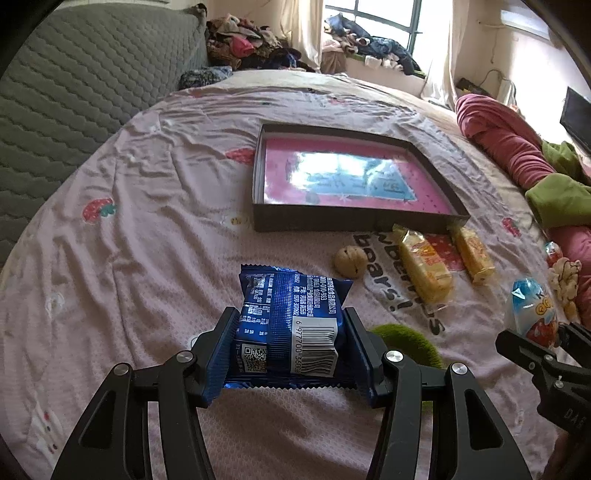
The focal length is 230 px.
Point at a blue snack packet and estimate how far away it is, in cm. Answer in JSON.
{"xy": [290, 339], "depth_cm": 9.9}
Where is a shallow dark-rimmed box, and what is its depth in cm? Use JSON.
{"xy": [317, 179], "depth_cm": 31.1}
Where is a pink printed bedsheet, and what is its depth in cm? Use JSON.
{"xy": [126, 265], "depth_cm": 18.8}
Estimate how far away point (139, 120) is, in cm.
42.2
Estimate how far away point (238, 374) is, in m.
0.10
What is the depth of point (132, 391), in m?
0.05
